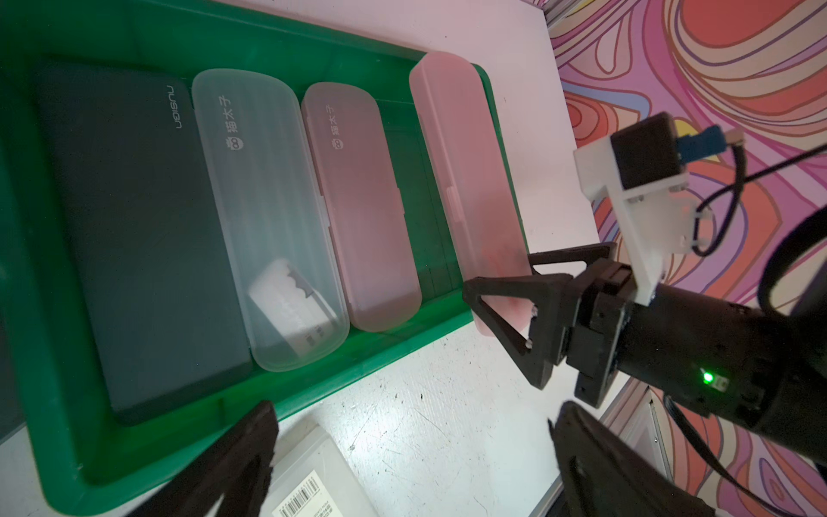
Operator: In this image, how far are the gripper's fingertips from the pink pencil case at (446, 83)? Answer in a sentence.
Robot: Distance from the claw tips to the pink pencil case at (446, 83) is estimated at 22.3 cm.
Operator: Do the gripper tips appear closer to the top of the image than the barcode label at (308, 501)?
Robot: Yes.
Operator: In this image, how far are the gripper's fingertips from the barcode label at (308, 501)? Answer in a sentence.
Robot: Distance from the claw tips to the barcode label at (308, 501) is estimated at 17.8 cm.
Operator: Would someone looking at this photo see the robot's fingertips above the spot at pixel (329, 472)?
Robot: Yes.
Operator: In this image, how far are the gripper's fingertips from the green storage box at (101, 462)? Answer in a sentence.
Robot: Distance from the claw tips to the green storage box at (101, 462) is estimated at 16.0 cm.
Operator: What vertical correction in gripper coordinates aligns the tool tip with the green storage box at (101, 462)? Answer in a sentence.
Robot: The up/down move of the end effector in its own frame that lines it up with the green storage box at (101, 462) is 5.6 cm down.
